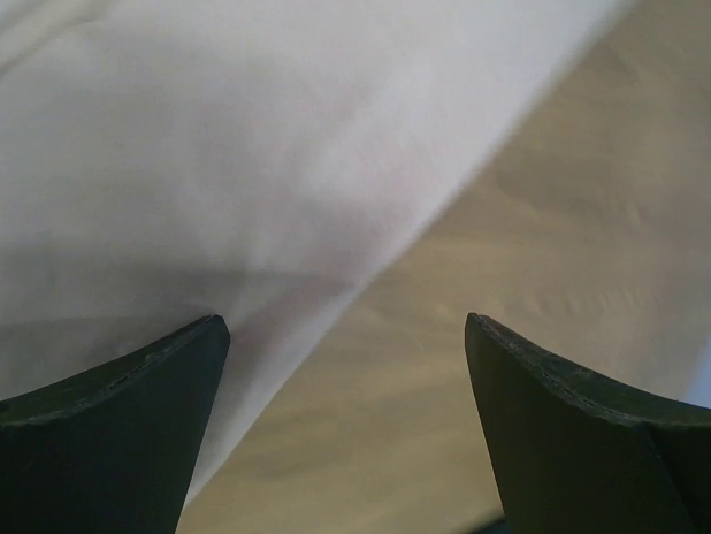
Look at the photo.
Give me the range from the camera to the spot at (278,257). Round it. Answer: 6 in.
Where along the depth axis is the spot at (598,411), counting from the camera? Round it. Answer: It's roughly 3 in from the lens.
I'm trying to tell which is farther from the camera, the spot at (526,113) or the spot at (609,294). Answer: The spot at (609,294) is farther.
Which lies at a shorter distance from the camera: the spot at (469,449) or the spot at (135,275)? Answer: I'd say the spot at (135,275).
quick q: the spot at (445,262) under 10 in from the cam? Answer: Yes.
